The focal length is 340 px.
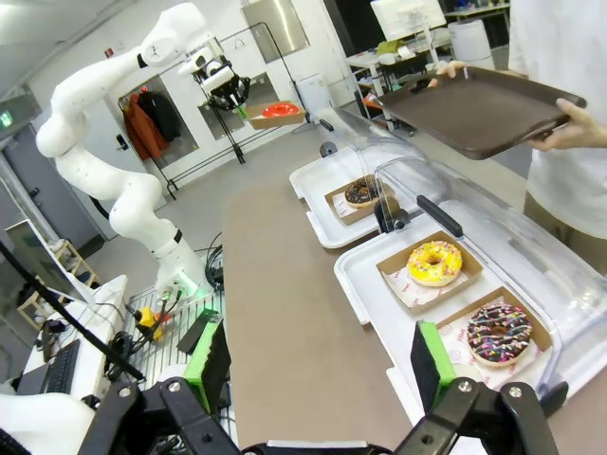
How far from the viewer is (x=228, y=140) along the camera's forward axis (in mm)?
4090

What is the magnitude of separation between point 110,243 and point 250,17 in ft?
10.495

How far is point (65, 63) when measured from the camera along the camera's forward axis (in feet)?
9.962

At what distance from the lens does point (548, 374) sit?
0.861 ft

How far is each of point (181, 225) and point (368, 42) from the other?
2884 millimetres

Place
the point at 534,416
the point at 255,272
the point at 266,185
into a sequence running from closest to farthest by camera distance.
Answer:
the point at 534,416, the point at 255,272, the point at 266,185

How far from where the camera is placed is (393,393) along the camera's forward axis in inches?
17.24

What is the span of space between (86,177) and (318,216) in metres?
0.668

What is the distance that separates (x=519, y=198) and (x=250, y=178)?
2.490m

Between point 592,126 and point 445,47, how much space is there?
10.917ft

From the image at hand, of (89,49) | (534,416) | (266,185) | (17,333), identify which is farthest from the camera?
(89,49)

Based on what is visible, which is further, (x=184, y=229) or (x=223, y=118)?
(x=223, y=118)

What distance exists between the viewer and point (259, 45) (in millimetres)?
3596

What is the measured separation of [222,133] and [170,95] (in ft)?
2.649

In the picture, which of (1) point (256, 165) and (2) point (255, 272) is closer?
(2) point (255, 272)

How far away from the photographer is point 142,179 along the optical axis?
929 millimetres

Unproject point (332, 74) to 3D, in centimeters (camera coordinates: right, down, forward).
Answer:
(34.7, -200.0, 395.9)

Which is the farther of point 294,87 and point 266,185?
point 294,87

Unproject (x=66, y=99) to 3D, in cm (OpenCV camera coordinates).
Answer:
(-64.2, -36.8, 72.2)

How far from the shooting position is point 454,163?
2.402 m

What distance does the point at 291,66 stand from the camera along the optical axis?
3.806m

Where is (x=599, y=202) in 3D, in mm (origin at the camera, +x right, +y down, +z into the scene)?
(533, -59, 454)

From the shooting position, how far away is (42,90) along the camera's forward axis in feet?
10.087
